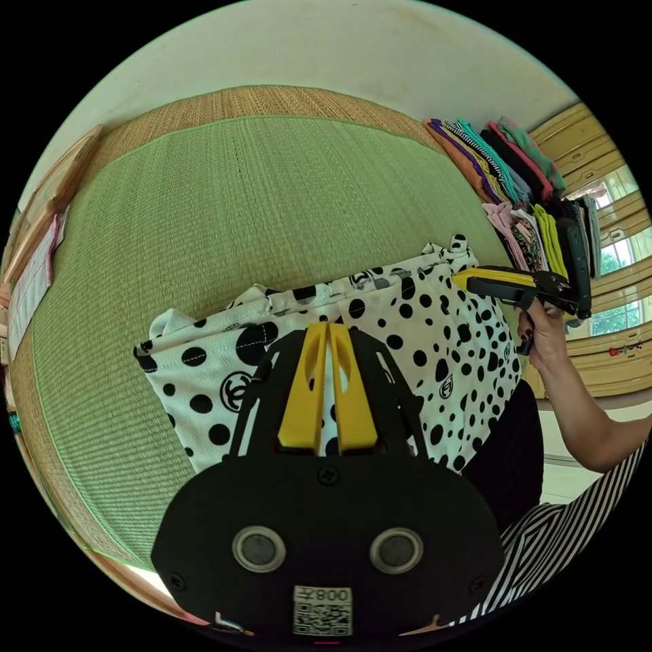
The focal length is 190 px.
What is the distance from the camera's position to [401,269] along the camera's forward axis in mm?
232

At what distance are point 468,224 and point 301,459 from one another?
574 millimetres

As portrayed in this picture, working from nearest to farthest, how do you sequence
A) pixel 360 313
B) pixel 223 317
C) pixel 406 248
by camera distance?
pixel 223 317
pixel 360 313
pixel 406 248

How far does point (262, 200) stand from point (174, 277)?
0.470 feet

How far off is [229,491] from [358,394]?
61mm

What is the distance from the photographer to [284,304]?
0.173 m

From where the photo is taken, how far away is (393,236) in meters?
0.261

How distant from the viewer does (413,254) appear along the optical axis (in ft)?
0.882

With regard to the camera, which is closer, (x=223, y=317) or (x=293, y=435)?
(x=293, y=435)

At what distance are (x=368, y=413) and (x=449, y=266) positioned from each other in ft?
0.988

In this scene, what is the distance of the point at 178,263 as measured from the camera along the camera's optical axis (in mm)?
164

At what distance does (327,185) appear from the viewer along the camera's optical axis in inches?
9.36

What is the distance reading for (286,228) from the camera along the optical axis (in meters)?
0.209

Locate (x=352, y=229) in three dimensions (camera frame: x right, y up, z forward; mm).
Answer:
(32, 142, 239)

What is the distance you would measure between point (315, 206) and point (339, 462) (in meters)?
0.275

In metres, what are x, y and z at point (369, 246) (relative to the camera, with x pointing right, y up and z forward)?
(0.056, 0.118, 0.243)

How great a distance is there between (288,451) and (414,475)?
0.044 meters

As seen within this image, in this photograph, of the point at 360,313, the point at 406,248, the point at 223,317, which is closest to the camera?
the point at 223,317

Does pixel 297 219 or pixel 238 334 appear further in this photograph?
pixel 297 219

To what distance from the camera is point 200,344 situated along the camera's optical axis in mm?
138

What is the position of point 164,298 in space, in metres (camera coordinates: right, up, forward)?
(-0.176, 0.036, 0.155)

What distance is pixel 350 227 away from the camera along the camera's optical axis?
0.780 feet

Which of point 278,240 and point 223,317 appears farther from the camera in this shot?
point 278,240
